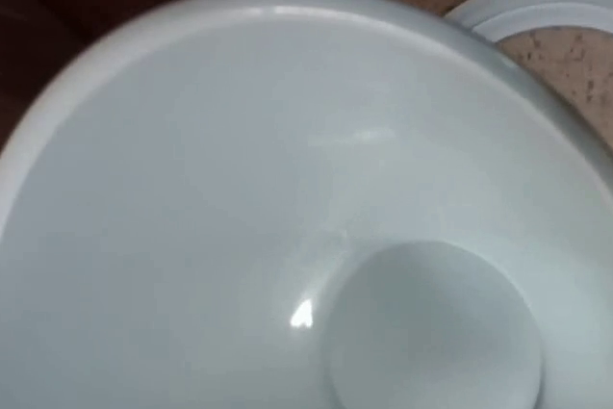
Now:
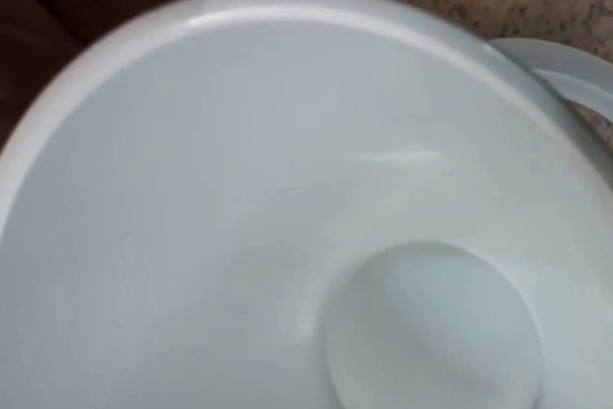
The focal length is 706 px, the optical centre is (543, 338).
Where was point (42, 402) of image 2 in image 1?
[209, 309]
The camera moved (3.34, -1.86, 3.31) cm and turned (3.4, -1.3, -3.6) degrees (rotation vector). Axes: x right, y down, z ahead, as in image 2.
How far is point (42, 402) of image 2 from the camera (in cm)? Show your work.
In image 1: (209, 309)
Lens distortion: small
Corrected for the turn = (209, 309) rotated by (-3.4, 1.3, 3.6) degrees = (230, 331)
Parallax in x = 230 - 42 = 188 px
Pixels from centre = 230 - 543 = -313 px
Depth = (focal length * move right - pixels from centre * move ahead) / parallax = (706 * 3.34 - (-313) * 3.31) / 188 = (2358.04 - (-1036.03)) / 188 = 3394.07 / 188 = 18.1 cm
